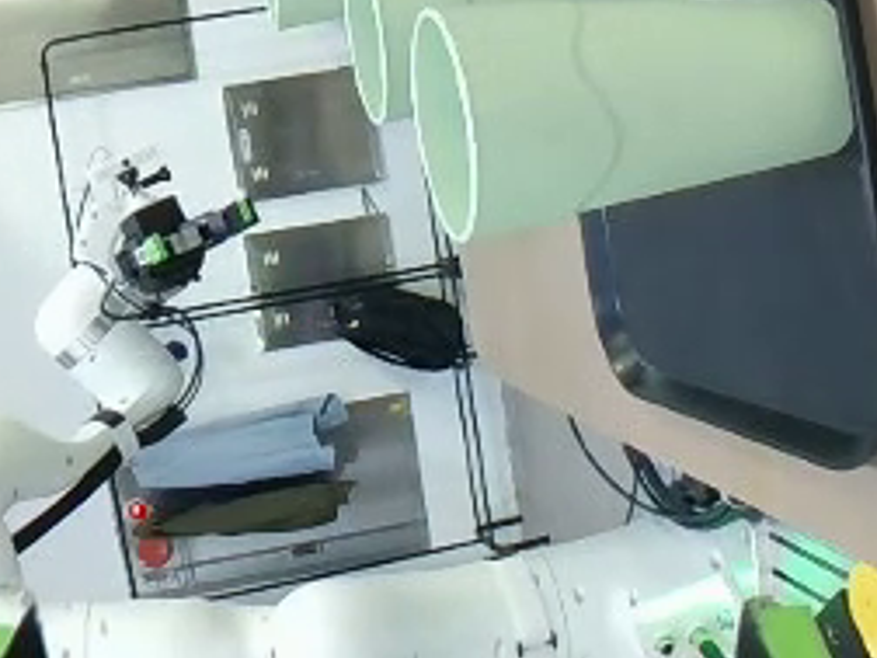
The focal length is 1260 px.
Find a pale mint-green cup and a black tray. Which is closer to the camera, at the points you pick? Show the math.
Pale mint-green cup: at (558, 113), depth ≈ 42.2 cm
Black tray: at (746, 290), depth ≈ 58.3 cm
Depths: 42.2 < 58.3
Closer: pale mint-green cup
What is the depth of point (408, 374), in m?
4.410
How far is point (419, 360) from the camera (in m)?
4.134
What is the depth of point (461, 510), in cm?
445.9
